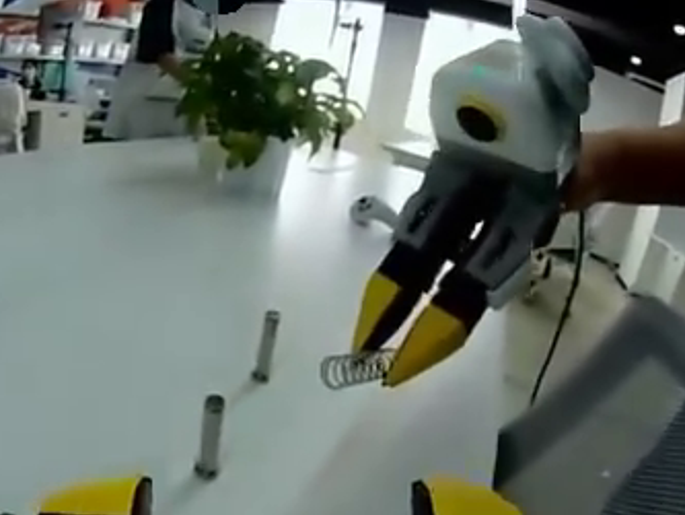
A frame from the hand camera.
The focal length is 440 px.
which is deeper the surface at column 138, row 91 or the surface at column 31, row 13
1: the surface at column 138, row 91
2: the surface at column 31, row 13

2

Which sits further from the lens, the surface at column 258, row 126 or the surface at column 416, row 293?
1: the surface at column 416, row 293
2: the surface at column 258, row 126

2

which is deeper the surface at column 463, row 244 or the surface at column 564, row 435
1: the surface at column 564, row 435
2: the surface at column 463, row 244

1

From where this photo was taken, how far away is the surface at column 387, row 81?
1: 15.558 metres
2: 7.132 metres
3: 10.534 metres
4: 4.829 metres

4

what is distance between the surface at column 387, row 81 and the surface at column 463, row 244
1: 2.930 metres
2: 5.050 metres

2

Checking: how far is the surface at column 31, row 13 from the surface at column 138, row 91?
1: 7.758 metres
2: 3.870 metres

2

Estimate, in the real 3D scene, the distance from the surface at column 564, row 435 to the surface at column 258, row 126.
1: 3.343 metres
2: 7.244 metres
3: 0.712 metres
4: 1.542 metres

3

